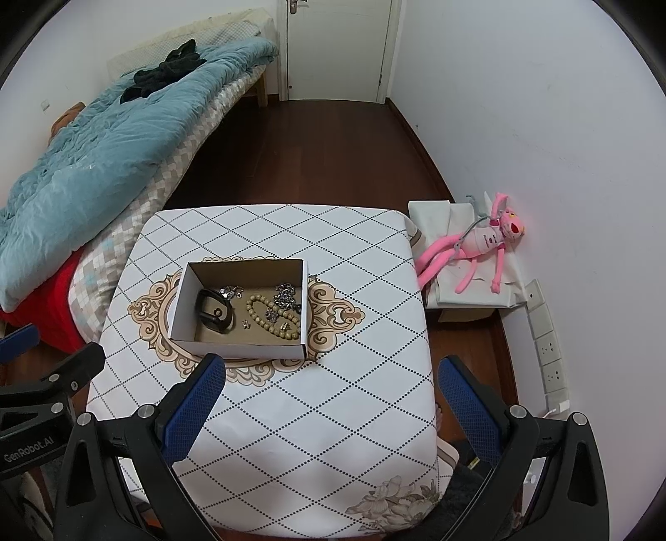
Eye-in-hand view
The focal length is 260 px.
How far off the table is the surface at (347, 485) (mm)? 0
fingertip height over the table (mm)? 220
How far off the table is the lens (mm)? 350
